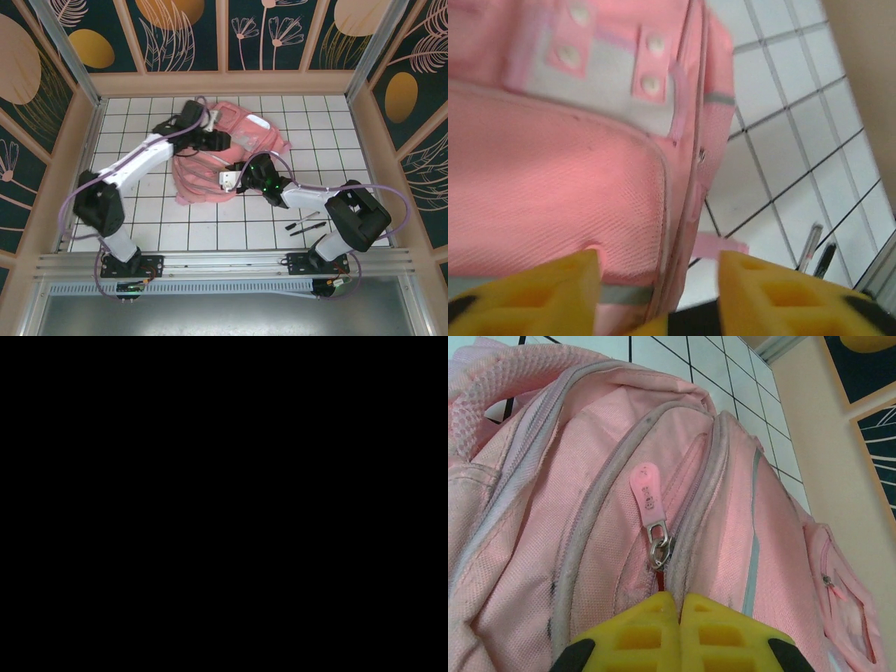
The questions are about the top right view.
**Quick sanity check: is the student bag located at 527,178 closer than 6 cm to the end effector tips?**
no

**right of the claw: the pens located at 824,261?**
yes

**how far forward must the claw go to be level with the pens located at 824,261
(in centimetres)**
24.3

